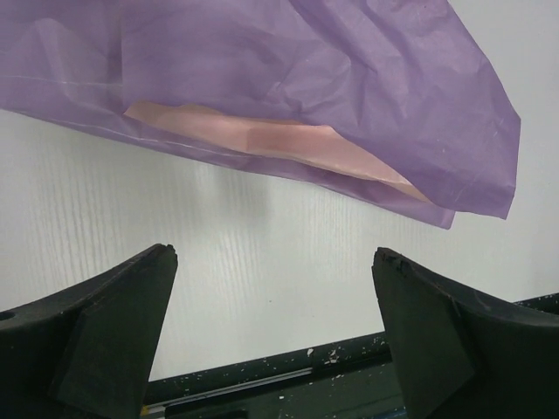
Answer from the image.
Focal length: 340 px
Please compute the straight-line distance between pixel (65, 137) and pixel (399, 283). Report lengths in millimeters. 234
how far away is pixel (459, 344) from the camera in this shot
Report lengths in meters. 0.078
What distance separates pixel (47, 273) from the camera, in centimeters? 24.5
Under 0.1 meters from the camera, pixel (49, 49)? no
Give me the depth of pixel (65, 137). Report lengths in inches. 9.2
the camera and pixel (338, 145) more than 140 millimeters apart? yes
